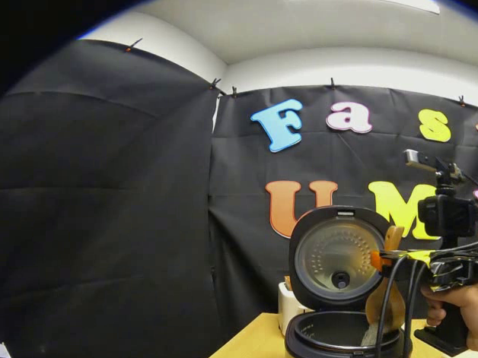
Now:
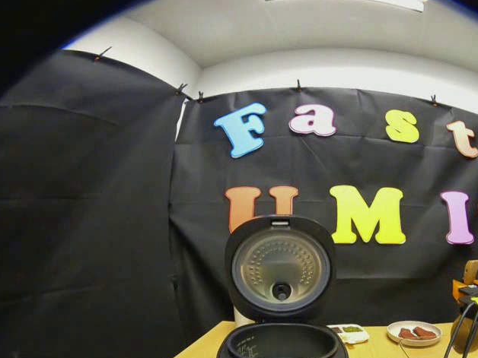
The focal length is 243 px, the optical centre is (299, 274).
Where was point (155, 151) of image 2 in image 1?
[193, 144]
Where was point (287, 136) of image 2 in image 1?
[324, 132]
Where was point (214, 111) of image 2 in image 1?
[249, 106]
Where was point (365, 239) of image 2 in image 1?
[403, 234]
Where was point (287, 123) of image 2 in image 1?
[324, 119]
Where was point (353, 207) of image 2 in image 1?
[391, 203]
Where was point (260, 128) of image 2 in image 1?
[298, 123]
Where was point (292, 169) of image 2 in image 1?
[331, 165]
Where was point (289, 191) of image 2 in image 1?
[329, 186]
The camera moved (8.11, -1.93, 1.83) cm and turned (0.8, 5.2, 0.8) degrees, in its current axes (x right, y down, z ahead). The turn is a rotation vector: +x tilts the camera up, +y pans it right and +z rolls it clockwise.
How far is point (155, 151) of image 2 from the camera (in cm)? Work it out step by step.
Match in image 1: (193, 144)
Lens distortion: too large to triangulate
Depth ≈ 81.4 cm
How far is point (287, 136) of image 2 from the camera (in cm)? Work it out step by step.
Match in image 1: (324, 132)
Lens distortion: too large to triangulate
Depth ≈ 97.5 cm
